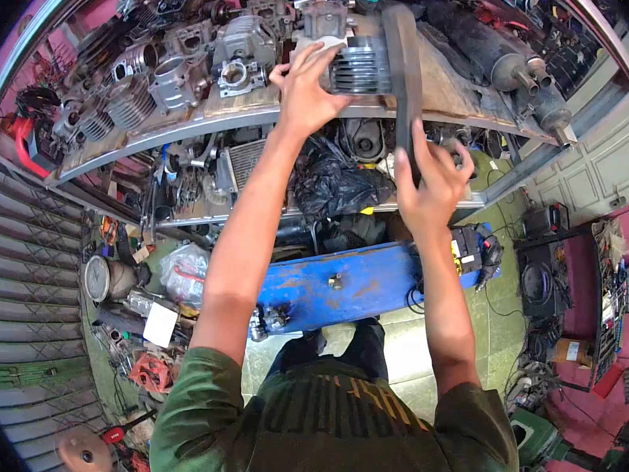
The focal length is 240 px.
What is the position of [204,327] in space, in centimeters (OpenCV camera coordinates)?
(-13.3, 11.0, 25.6)

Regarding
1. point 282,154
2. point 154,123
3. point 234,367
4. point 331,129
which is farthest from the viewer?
point 331,129

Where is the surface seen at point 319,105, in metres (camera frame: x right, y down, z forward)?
(0.005, -0.179, 0.300)

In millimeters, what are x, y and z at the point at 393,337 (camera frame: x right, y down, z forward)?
(457, 590, 1265)

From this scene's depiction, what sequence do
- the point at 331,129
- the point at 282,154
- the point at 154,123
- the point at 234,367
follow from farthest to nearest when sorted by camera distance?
the point at 331,129 → the point at 154,123 → the point at 282,154 → the point at 234,367

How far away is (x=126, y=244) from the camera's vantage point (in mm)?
1369

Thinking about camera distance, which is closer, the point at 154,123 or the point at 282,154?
the point at 282,154

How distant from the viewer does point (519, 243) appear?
1.333 m

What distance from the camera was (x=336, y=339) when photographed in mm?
1271

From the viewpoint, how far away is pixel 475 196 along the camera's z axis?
937mm

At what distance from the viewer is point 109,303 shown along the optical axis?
1.107 meters

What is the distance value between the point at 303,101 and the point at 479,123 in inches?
14.29

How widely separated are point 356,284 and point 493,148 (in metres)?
1.558

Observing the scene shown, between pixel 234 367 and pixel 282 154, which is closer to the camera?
pixel 234 367

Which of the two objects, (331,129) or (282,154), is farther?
(331,129)

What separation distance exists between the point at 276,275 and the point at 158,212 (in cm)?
62.1

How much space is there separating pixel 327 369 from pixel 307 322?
1.211ft

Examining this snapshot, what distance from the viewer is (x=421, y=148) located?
24.0 centimetres

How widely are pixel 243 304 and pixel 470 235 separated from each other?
0.889 metres

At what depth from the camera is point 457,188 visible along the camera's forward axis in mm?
241

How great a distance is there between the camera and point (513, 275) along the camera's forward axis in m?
1.303

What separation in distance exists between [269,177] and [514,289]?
1.865m

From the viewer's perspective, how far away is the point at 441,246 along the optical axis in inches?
11.40
